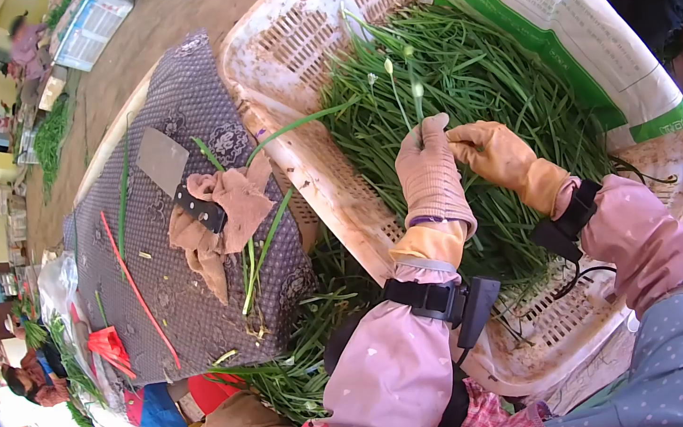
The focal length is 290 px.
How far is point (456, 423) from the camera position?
0.904ft

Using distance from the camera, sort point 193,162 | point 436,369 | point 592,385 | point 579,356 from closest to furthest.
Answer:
point 436,369 → point 579,356 → point 193,162 → point 592,385

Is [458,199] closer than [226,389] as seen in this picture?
Yes

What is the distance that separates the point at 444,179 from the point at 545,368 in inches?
11.06

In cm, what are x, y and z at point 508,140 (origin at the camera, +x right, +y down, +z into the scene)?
(19.3, -8.1, 28.8)

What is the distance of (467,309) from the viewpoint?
9.19 inches

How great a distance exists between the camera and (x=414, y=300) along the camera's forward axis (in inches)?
8.93

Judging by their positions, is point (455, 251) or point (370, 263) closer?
point (455, 251)

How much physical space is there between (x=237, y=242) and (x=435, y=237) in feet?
0.664

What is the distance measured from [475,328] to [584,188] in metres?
0.190

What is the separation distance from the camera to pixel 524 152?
28.4cm

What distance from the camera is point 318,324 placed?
43.0 cm

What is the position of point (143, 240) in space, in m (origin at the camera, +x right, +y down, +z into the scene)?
(-0.332, 0.055, 0.401)

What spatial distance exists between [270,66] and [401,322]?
1.515 ft

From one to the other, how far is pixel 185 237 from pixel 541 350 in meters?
0.482

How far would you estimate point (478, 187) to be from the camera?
43.8cm

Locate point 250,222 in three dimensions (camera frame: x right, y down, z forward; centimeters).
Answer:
(-9.9, 1.1, 30.3)

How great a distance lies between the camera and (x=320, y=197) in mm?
322

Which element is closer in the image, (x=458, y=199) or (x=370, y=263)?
(x=458, y=199)

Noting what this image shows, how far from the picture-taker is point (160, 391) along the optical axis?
66.5 cm

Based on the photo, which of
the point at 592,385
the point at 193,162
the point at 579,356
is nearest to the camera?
the point at 579,356

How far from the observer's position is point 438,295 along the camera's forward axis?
22.7cm

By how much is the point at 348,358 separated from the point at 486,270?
349mm
